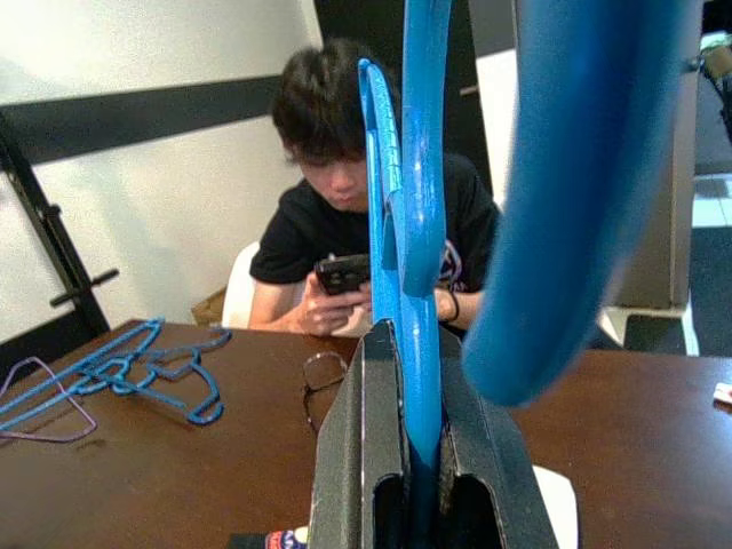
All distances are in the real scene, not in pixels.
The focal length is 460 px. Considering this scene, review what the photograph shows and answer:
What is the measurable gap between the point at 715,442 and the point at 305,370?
413 millimetres

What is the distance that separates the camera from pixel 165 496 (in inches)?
16.68

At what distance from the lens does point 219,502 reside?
1.321 ft

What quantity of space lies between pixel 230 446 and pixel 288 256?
44.6cm

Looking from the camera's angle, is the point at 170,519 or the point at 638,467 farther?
the point at 170,519

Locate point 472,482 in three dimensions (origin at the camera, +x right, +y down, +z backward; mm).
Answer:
(15, 30, -63)

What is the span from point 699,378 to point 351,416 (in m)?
0.448

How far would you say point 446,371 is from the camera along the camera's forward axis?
8.0cm

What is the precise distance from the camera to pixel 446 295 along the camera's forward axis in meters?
0.698

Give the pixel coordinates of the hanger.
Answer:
[416, 172]

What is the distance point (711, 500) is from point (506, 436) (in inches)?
13.10

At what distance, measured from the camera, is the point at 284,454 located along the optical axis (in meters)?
0.443

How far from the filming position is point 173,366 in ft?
2.219

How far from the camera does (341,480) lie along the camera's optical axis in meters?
0.065

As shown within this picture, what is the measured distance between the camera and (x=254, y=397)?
21.73 inches

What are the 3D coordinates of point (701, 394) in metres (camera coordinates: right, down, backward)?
(0.283, 0.108, -0.384)

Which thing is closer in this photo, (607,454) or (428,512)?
(428,512)
